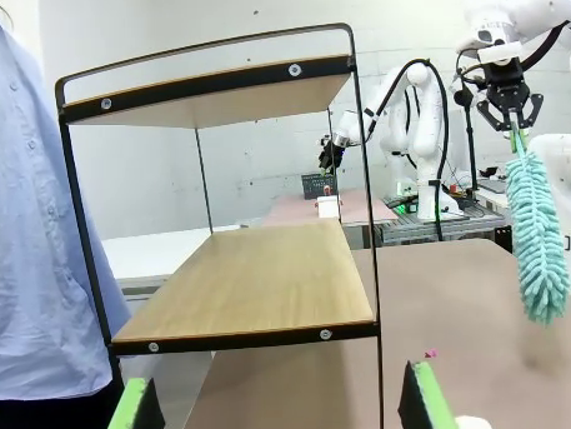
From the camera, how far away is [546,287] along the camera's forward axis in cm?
47.0

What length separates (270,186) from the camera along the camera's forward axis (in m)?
3.649

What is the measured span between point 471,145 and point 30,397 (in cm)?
241.3

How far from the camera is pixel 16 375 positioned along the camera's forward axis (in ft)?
1.404

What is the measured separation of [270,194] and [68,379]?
125.81 inches

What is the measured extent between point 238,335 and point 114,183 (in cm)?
234.0

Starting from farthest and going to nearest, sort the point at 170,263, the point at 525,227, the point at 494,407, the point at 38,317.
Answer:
the point at 170,263 > the point at 525,227 > the point at 38,317 > the point at 494,407

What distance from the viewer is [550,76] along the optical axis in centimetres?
348.9

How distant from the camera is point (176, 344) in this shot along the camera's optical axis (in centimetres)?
31.5

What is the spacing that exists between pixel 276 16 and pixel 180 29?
2.594 feet

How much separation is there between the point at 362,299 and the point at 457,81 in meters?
2.333

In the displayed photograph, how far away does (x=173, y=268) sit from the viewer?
1168mm

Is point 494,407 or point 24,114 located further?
point 24,114

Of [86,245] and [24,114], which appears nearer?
[86,245]

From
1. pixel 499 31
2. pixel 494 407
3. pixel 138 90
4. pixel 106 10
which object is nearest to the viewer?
pixel 138 90

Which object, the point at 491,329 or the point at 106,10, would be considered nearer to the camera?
the point at 491,329

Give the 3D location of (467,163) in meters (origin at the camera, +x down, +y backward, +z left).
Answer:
(-0.375, -3.053, -1.303)

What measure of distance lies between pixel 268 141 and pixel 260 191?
40.8 cm

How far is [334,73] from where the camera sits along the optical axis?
278mm

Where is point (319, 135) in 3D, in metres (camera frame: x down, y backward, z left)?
(-0.630, -3.590, -0.274)

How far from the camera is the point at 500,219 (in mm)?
1959

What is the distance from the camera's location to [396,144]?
2.747m

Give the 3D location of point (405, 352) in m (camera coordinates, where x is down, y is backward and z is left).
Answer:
(0.180, -0.573, -0.163)
